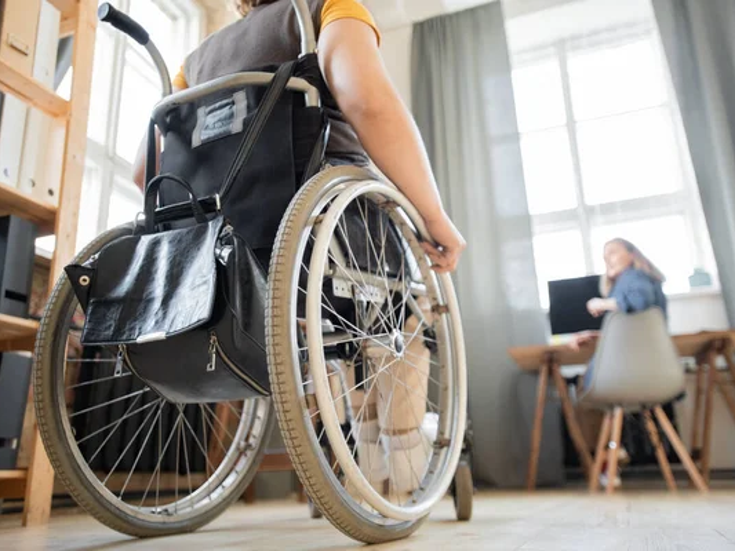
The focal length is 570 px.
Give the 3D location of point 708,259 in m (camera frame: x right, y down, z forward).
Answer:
(1.84, -0.09, 3.05)

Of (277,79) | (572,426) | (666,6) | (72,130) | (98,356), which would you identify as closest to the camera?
(277,79)

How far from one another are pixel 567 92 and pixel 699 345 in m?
1.83

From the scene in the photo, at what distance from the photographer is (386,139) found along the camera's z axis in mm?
952

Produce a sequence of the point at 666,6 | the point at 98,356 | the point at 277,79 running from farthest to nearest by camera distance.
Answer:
the point at 666,6 > the point at 98,356 > the point at 277,79

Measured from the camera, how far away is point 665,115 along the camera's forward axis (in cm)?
329

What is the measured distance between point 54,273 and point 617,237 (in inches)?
105

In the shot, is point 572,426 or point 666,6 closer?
point 572,426

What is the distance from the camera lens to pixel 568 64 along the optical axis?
357 cm

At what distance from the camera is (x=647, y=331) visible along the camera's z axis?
2.23 metres

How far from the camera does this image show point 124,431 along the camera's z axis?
2038 millimetres

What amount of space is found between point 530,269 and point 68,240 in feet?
7.57

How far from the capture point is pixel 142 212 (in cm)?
94

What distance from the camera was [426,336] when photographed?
1.20 meters

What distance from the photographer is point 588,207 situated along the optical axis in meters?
3.33

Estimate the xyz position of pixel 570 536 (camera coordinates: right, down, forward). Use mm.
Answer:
(311, 401, 868)

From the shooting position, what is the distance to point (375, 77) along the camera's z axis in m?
0.92

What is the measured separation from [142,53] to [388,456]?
236 cm

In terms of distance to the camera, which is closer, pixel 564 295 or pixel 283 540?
pixel 283 540

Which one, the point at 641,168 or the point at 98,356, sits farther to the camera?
the point at 641,168

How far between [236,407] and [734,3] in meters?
3.19

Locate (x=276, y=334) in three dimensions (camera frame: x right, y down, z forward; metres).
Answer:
(-0.11, 0.07, 0.68)

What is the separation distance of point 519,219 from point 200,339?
267 cm
